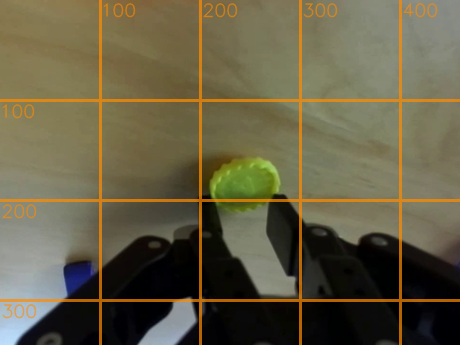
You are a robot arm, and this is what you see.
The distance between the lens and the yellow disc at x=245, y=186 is 6 inches.
